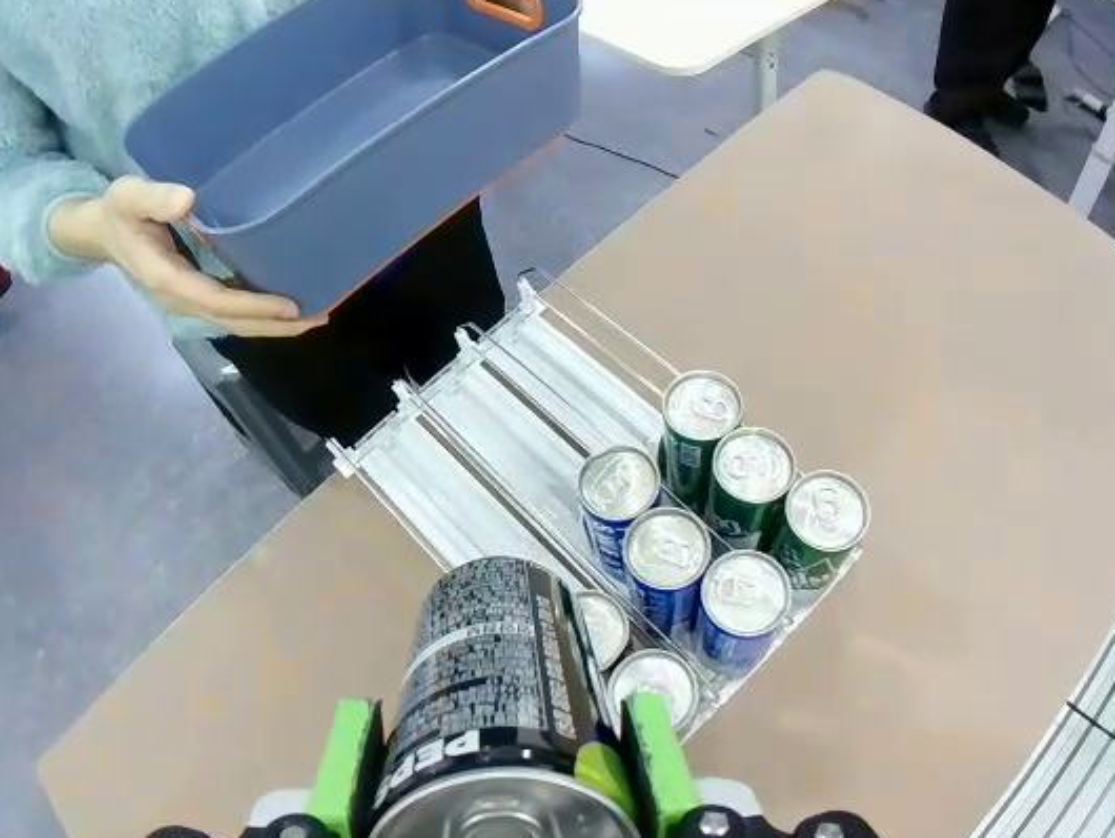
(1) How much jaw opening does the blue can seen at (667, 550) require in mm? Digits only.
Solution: 45
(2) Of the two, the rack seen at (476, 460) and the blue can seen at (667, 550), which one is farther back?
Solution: rack
